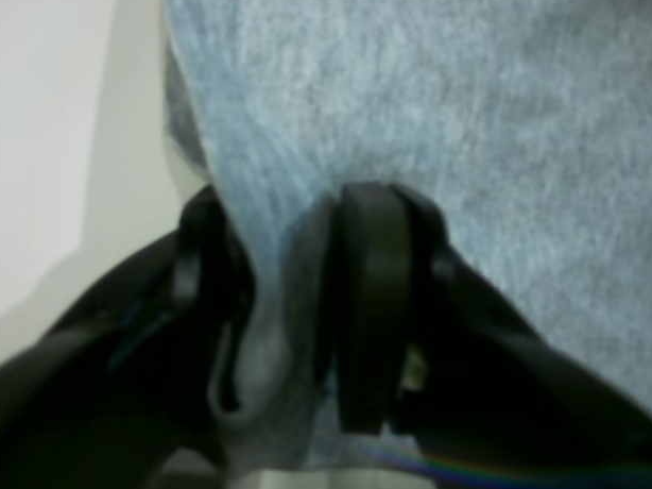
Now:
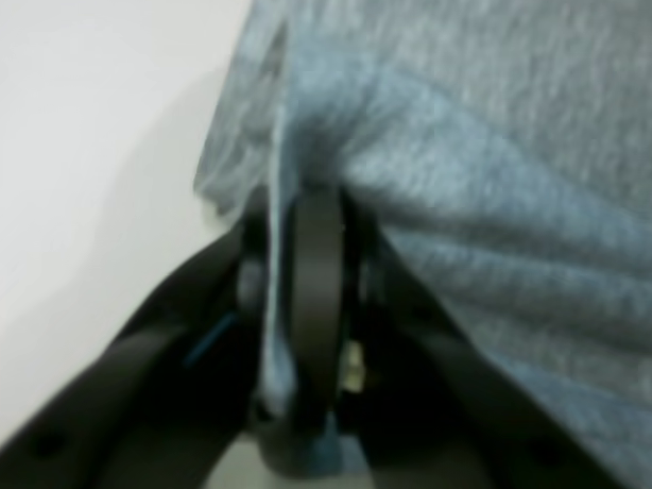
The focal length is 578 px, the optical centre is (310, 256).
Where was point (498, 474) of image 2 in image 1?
on the gripper
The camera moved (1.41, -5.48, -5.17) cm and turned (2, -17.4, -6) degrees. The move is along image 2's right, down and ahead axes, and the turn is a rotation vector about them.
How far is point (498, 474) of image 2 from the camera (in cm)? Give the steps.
Same point in image 1: it moves with the camera, so can't triangulate
Depth by eye ≈ 6.0 cm
